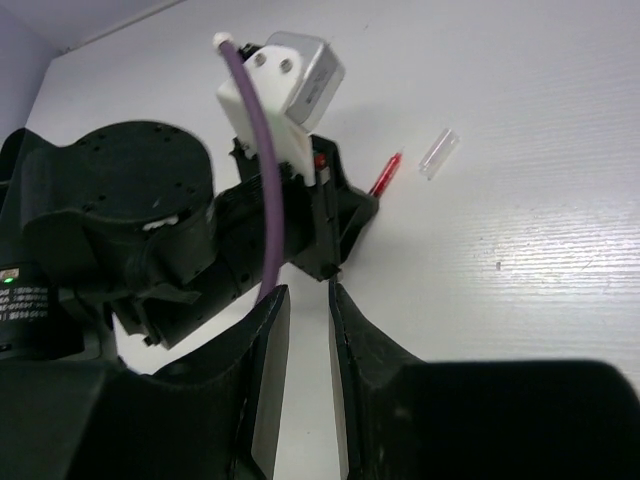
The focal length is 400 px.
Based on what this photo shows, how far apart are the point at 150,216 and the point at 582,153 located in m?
0.298

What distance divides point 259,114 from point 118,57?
2.015ft

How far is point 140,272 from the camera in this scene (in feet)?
0.544

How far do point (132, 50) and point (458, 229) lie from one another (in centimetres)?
62.0

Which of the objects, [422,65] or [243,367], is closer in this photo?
[243,367]

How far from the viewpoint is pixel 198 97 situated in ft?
1.700

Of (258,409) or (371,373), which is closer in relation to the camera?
(371,373)

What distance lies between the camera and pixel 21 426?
31 mm

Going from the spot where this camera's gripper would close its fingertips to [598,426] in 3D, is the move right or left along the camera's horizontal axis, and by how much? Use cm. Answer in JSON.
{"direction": "right", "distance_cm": 2.7}

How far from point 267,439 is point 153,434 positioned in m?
0.070

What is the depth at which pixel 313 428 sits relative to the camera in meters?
0.304

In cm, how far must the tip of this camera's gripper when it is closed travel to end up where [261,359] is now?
5.3

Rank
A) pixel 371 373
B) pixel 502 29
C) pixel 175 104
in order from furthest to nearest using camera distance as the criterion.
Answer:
pixel 175 104 → pixel 502 29 → pixel 371 373

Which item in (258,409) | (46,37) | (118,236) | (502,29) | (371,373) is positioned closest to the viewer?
(371,373)

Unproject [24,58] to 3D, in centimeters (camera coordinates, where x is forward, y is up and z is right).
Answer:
(78.3, 36.9, -59.6)

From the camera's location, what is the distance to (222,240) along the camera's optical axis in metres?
0.220

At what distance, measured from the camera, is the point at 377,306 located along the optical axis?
0.316 meters

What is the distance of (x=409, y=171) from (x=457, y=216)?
0.200ft

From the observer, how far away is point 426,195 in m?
0.331

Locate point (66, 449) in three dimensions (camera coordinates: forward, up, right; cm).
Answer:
(3.1, -1.7, -2.1)

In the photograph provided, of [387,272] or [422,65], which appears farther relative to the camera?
[422,65]

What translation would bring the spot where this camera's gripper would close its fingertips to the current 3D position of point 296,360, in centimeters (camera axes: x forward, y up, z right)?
(18.1, -7.9, -1.6)

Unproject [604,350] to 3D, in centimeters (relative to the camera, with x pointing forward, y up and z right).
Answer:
(24.3, -6.7, 17.6)

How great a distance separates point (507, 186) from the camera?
0.304 m

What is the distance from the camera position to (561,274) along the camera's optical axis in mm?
268

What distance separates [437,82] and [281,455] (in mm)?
349

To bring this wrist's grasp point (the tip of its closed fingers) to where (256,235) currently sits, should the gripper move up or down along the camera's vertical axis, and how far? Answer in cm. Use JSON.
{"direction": "up", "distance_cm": 2.4}
